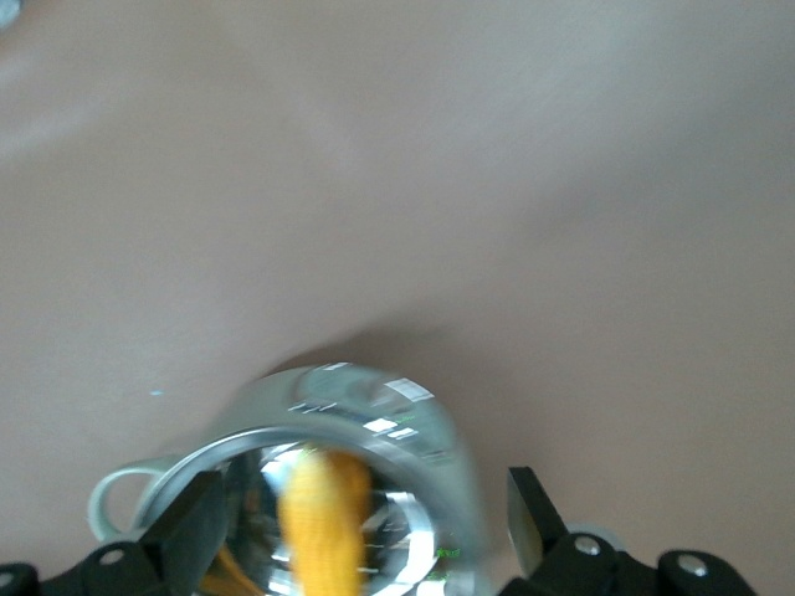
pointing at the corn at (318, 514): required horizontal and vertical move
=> left: 3.9 centimeters, then down: 9.0 centimeters
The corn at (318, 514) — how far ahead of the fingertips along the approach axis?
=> ~12.7 centimeters
